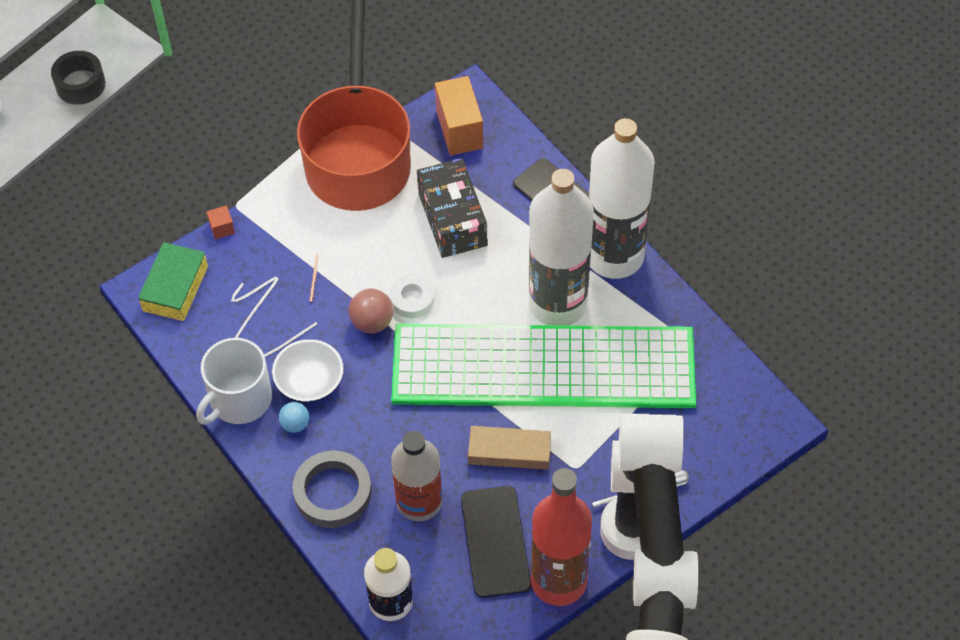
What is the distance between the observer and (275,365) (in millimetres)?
2706

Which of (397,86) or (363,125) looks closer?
(363,125)

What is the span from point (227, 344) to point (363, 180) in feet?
1.10

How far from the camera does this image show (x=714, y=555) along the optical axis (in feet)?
10.81

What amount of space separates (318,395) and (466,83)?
1.845ft

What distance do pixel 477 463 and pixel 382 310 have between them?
0.27 metres

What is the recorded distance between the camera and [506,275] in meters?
2.82

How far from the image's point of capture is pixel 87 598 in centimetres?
327.0

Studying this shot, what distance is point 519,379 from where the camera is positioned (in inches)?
106.38

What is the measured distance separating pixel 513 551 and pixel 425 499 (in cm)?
14.1

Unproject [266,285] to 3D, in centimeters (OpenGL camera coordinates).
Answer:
(-31.9, 5.1, -281.4)

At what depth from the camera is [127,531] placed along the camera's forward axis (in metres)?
3.34

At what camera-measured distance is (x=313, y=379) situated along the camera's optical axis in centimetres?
272.3

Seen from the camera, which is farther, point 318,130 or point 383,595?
point 318,130

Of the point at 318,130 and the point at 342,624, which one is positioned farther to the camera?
the point at 342,624

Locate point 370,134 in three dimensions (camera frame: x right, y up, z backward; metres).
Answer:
(-0.171, 0.290, -2.953)

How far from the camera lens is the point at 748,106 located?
3815 mm
